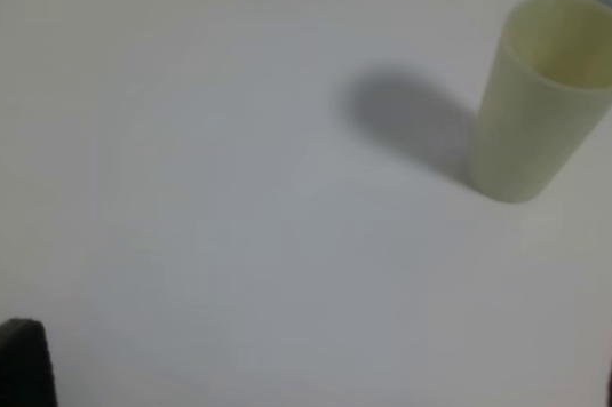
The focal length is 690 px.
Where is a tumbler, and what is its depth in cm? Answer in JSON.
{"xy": [545, 111], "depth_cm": 31.6}
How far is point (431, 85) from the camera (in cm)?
44.7
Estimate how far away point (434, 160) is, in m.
0.407
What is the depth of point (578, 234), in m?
0.380
